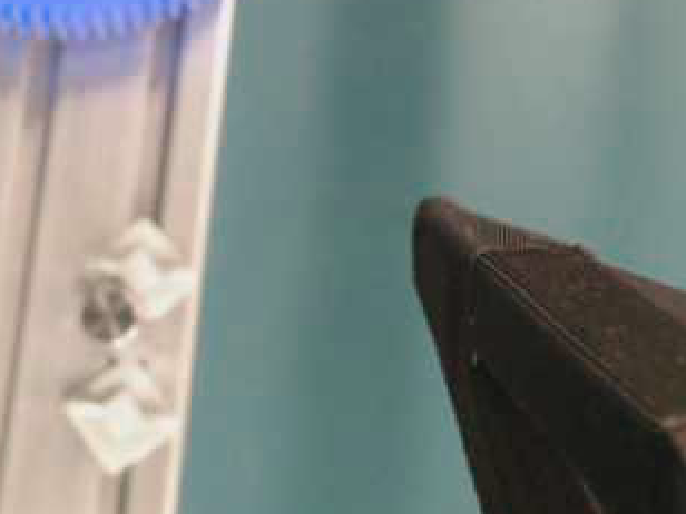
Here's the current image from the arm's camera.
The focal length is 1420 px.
Are the camera and the spot at pixel (660, 50) separated by more than 70 centimetres?

No.

In this picture, how far from the camera is the spot at pixel (673, 486) (centimetres)? Roughly is fine. Write numbers in words.

Ten centimetres.

Quick one: how much further out is the spot at pixel (237, 372) than the spot at pixel (522, 270) (centimetres)? Roughly is fine. Write numbers in words.

Twenty-four centimetres.

i need the depth for the spot at pixel (364, 288)
(Unit: centimetres) Roughly is fine. Write numbers in words.

Thirty-eight centimetres.

Determine the distance from the spot at pixel (562, 143) to the spot at pixel (673, 486). (Unit: centimetres) Roughly is fine. Write numbers in words.

Thirty centimetres.

Please compare the spot at pixel (562, 143) and the spot at pixel (475, 455) and say which is nearer to the camera.

The spot at pixel (475, 455).

The spot at pixel (237, 372) and the spot at pixel (364, 288): distance (centimetres)? Roughly is fine. Write numbers in words.

Four centimetres.

The spot at pixel (475, 455) is how far from the spot at pixel (522, 270) (centimetres)? Roughly is fine. Write numbers in words.

Two centimetres.

